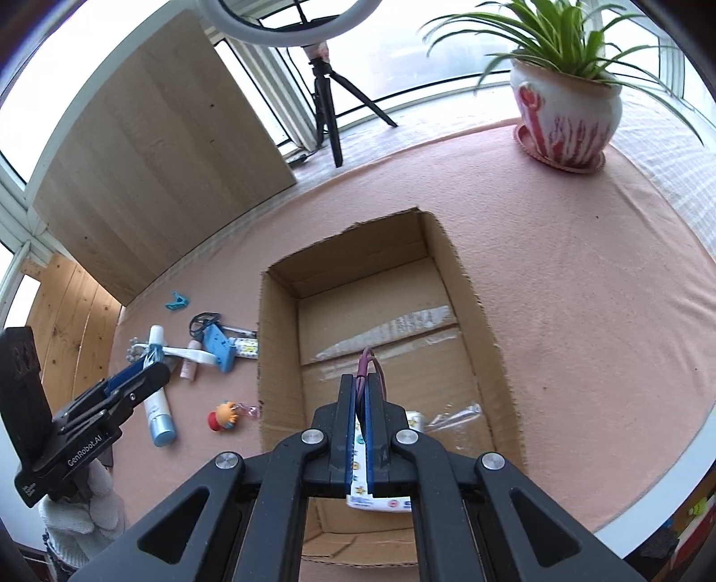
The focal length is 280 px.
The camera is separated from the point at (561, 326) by 198 millimeters.
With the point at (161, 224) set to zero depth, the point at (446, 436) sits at -229 millimeters.
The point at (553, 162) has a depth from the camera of 265 millimeters.
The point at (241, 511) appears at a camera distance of 57 millimeters.
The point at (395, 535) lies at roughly 159 millimeters from the camera.
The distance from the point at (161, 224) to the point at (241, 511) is 556 millimeters.
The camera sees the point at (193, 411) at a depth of 298 millimeters.
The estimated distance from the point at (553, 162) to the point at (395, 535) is 456 millimeters.
